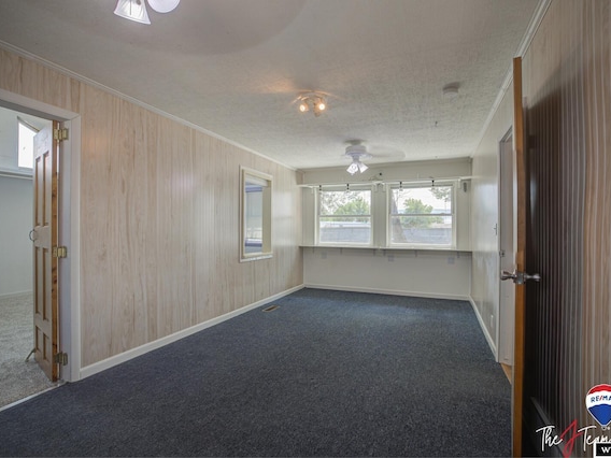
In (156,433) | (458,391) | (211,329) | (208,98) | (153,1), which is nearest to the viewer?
(153,1)

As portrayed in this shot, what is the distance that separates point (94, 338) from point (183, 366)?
2.60 feet

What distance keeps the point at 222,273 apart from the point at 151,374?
1.61m

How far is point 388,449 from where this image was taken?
1.59 m

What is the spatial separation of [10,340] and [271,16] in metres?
4.38

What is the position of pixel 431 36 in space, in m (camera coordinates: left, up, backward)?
(-0.82, 1.25, -1.79)

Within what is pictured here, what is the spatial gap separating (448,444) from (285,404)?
107 centimetres

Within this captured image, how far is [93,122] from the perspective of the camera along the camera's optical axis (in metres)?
2.57

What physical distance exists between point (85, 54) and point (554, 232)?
3.24m

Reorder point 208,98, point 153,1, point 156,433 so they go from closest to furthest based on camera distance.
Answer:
point 153,1, point 156,433, point 208,98

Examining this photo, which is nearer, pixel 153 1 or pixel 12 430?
pixel 153 1

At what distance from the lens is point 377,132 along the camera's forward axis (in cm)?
365

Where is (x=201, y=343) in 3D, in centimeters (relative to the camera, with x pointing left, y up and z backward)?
(115, -128, -323)

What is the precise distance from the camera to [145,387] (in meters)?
2.34

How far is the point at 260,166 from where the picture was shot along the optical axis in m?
4.89

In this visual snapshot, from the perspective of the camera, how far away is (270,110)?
9.89 ft

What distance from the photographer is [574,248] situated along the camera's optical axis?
122cm

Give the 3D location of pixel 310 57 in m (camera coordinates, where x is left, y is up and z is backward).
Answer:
(-0.04, 1.26, -2.07)

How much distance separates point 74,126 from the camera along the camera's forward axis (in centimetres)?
244

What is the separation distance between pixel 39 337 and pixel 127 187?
1.61 metres

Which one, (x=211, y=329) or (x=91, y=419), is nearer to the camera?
(x=91, y=419)

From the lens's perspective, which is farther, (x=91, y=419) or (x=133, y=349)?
(x=133, y=349)

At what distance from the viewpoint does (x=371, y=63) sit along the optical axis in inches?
83.3
